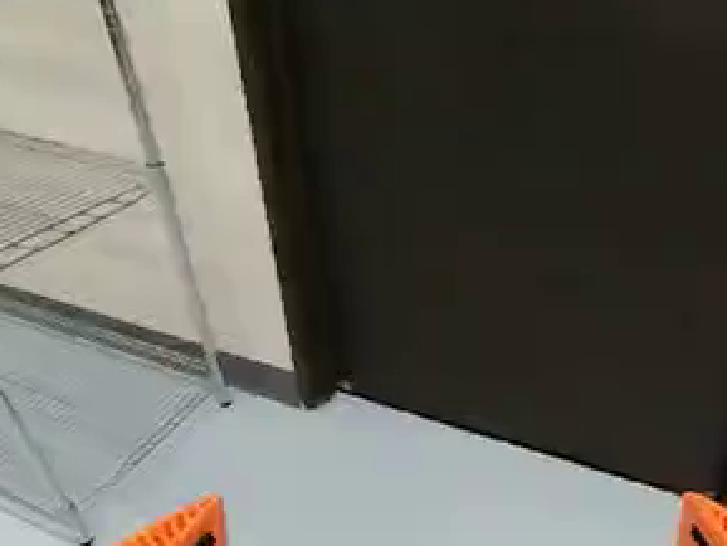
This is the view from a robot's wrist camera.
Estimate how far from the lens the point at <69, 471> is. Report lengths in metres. The point at <69, 471> sits about 1.261 metres away.
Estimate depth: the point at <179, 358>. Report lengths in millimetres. The camera is 1527 millimetres from the point at <179, 358>.
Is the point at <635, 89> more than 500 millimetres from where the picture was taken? yep
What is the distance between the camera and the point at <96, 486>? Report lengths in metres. Its depth is about 1.223 metres.
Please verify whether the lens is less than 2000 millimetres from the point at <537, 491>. yep
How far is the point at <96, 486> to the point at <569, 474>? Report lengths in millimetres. It comes to 961 millimetres.
